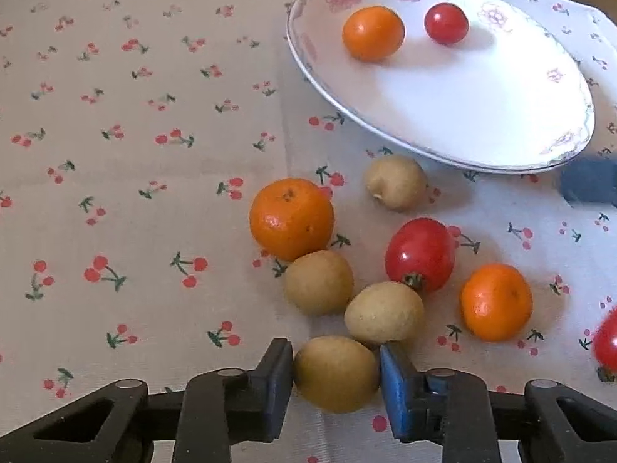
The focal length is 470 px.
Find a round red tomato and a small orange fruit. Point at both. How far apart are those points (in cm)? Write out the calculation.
Round red tomato: at (422, 248), depth ≈ 18.7 cm
Small orange fruit: at (290, 212), depth ≈ 17.9 cm
Offset across the image ≈ 5.4 cm
Depth offset = 18.7 - 17.9 = 0.8 cm
Straight-line distance = √(offset across the image² + depth offset²) = √(5.4² + 0.8²) = 5.5 cm
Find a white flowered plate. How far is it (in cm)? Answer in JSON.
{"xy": [502, 101], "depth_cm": 27.2}
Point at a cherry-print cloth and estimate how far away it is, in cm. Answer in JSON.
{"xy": [46, 237], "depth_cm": 17.8}
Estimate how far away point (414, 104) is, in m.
0.255
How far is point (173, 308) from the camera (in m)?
0.178
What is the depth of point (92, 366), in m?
0.159
